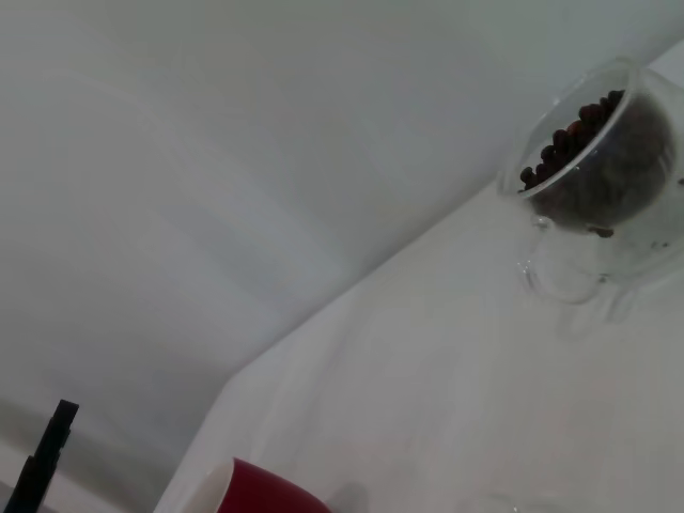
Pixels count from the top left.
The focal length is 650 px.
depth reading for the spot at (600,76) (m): 0.340
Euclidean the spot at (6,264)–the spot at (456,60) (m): 0.791
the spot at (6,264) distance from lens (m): 1.004
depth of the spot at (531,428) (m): 0.321
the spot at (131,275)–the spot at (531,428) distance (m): 0.712
